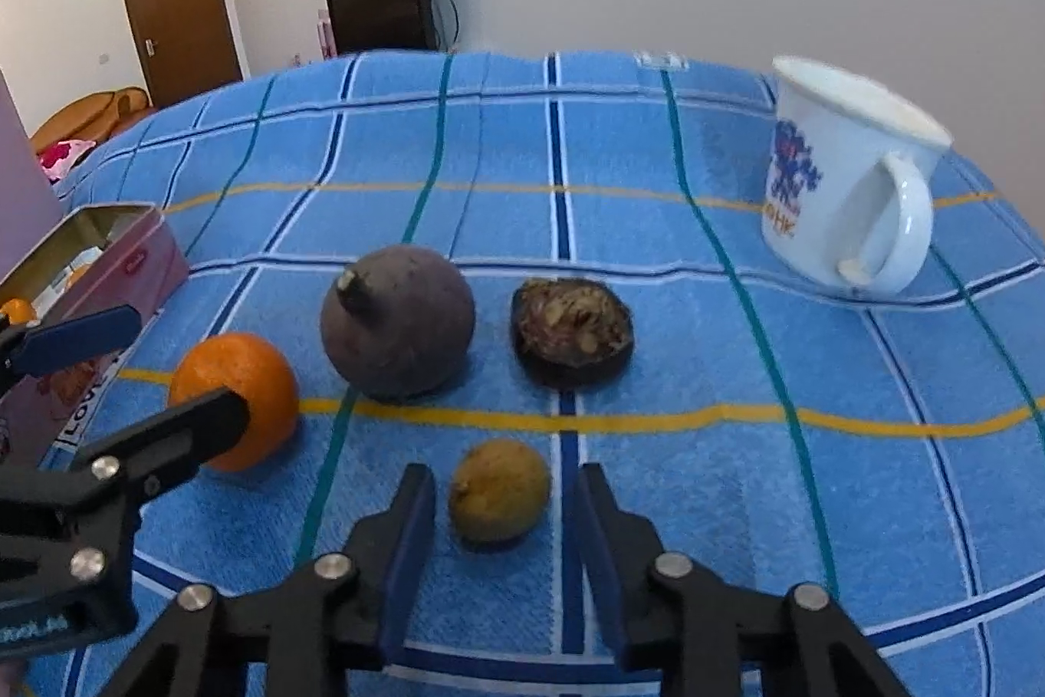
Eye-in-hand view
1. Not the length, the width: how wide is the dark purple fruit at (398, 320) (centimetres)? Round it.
It measures about 5 cm.
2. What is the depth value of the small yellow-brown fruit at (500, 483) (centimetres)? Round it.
The small yellow-brown fruit at (500, 483) sits about 12 cm away.
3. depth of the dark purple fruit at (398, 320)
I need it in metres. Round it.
0.13 m or so.
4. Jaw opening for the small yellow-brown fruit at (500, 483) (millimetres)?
Just about 26 mm.
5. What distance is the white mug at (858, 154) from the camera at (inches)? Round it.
The white mug at (858, 154) sits about 5 in away.
